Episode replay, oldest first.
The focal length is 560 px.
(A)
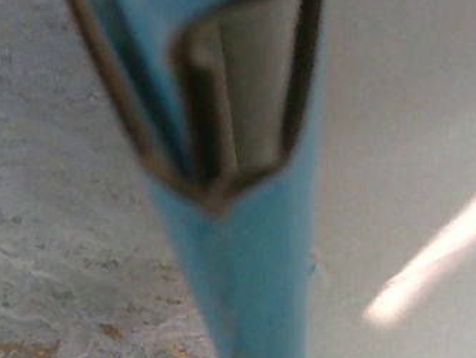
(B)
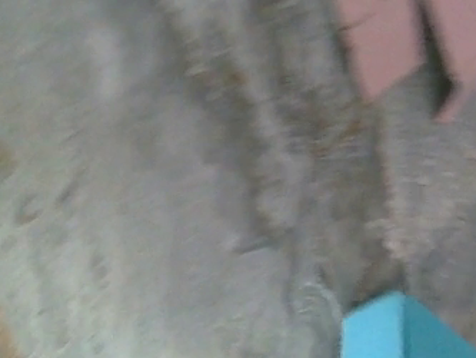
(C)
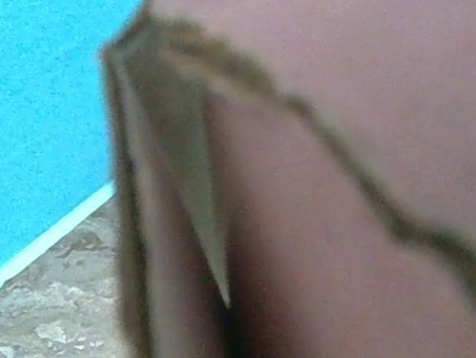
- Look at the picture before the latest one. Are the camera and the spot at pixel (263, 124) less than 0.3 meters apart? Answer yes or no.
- Yes.
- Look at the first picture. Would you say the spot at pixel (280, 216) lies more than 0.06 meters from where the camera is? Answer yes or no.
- Yes.
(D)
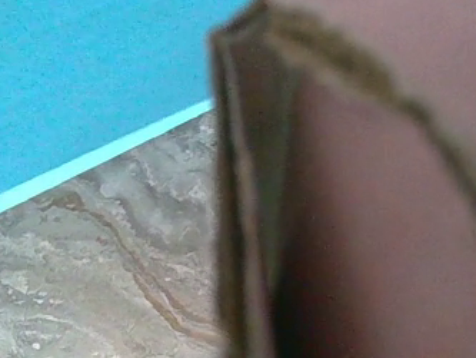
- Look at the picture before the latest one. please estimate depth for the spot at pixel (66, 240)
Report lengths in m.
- 0.204 meters.
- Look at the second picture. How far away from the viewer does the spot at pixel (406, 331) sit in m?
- 0.187 meters.
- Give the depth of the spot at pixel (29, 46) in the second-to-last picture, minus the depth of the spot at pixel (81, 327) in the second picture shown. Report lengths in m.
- 0.026 meters.
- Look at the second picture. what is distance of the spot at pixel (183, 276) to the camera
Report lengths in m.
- 0.161 meters.
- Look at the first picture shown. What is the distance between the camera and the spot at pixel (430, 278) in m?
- 0.124 meters.
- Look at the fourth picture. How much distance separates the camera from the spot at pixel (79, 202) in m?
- 0.212 meters.
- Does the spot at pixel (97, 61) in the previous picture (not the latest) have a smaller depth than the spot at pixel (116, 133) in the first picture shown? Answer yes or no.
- No.
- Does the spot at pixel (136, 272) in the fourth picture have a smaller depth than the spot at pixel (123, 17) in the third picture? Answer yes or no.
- No.
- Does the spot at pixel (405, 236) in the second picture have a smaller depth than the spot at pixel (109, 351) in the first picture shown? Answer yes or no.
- No.
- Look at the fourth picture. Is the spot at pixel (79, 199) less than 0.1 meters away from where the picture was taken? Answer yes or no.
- No.
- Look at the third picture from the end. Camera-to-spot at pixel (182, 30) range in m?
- 0.142 meters.
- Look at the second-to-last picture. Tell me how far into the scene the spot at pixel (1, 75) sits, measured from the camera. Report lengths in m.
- 0.169 meters.
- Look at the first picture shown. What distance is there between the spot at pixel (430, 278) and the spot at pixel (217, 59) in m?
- 0.068 meters.
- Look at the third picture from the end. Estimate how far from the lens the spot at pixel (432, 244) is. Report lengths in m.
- 0.231 meters.
